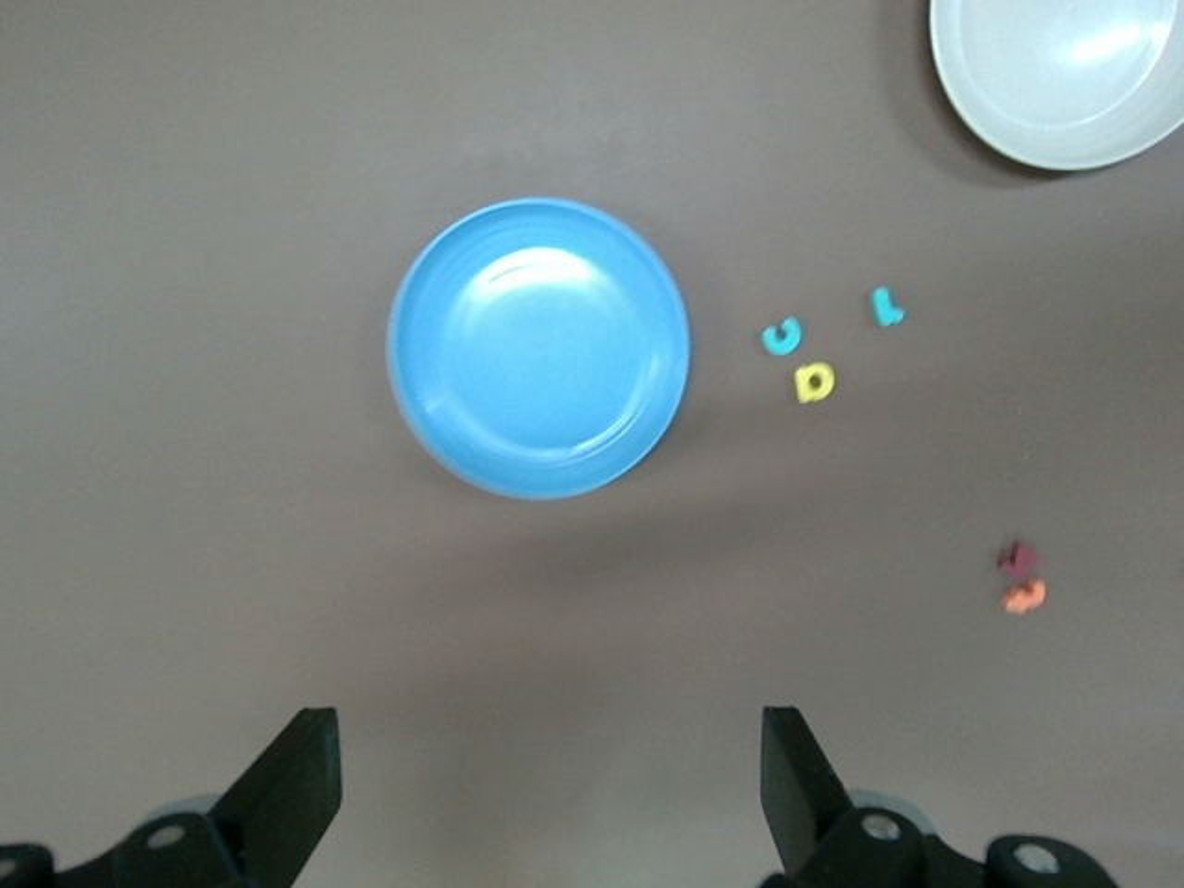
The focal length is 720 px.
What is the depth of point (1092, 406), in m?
0.516
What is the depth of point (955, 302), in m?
0.498
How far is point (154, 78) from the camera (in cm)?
45.2
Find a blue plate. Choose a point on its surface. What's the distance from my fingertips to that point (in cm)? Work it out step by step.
Where the fingertips would meet: pixel (552, 723), depth ≈ 16.4 cm
Blue plate: pixel (541, 341), depth ≈ 49.2 cm
Forward = object depth - fingertip depth = 49.2 - 16.4 = 32.8 cm
Right of the fingertips ≈ -2.8 cm
Down from the fingertips ≈ -13.8 cm
Straight-line distance = √(forward² + right² + down²) = √(32.8² + (-2.8)² + (-13.8)²) = 35.7 cm
